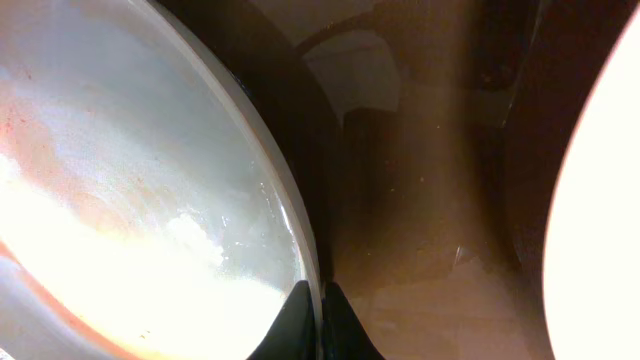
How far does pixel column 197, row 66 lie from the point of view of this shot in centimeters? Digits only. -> 8.4
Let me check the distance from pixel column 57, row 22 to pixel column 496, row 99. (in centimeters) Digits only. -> 11.9
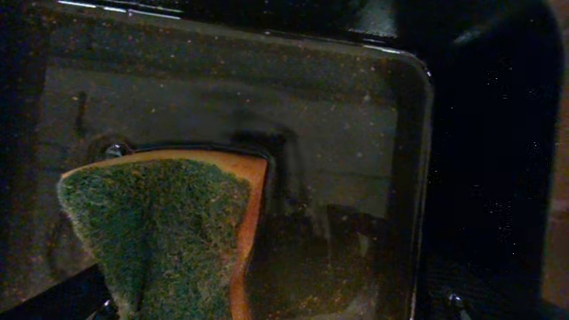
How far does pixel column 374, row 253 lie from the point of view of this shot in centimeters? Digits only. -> 11.4
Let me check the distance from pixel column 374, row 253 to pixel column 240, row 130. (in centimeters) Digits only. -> 7.2
